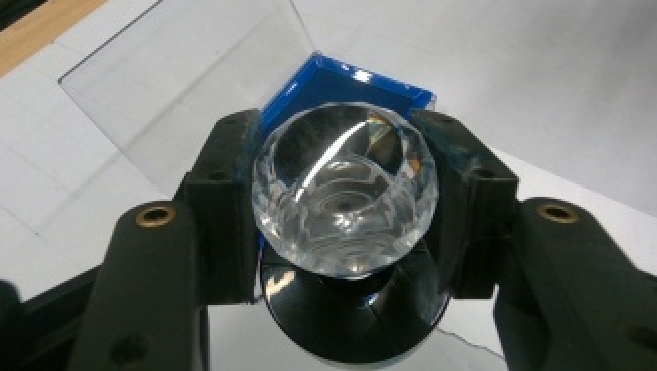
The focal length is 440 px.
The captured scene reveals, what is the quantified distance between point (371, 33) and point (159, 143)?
17.8 centimetres

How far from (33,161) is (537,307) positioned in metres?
0.308

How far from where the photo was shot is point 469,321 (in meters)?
0.200

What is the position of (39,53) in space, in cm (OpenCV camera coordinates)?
(-23.6, -10.8, 34.1)

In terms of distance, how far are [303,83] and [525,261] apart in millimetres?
220

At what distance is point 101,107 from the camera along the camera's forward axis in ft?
0.639

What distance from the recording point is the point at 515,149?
0.822ft

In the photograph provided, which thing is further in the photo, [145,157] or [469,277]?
[145,157]

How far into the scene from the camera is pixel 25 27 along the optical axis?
397 mm

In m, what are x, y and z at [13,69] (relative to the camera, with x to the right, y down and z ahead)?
(-0.274, -0.101, 0.363)

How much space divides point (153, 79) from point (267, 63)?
0.254 feet

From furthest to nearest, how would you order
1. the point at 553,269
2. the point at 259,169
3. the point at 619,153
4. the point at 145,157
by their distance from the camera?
the point at 619,153
the point at 145,157
the point at 259,169
the point at 553,269

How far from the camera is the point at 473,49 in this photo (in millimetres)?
300

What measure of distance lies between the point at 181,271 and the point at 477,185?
0.052 m

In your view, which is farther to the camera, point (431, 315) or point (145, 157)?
point (145, 157)

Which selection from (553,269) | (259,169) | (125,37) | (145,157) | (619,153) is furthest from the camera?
(619,153)

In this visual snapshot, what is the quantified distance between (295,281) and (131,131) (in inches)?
5.83

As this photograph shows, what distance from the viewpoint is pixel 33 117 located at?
0.300m

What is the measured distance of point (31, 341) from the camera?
64mm

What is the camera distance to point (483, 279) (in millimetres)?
88

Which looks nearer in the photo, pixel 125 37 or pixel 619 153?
pixel 125 37

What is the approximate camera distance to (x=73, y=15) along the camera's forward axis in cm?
39.9

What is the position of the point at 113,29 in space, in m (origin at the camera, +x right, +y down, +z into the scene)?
(-0.179, -0.130, 0.350)
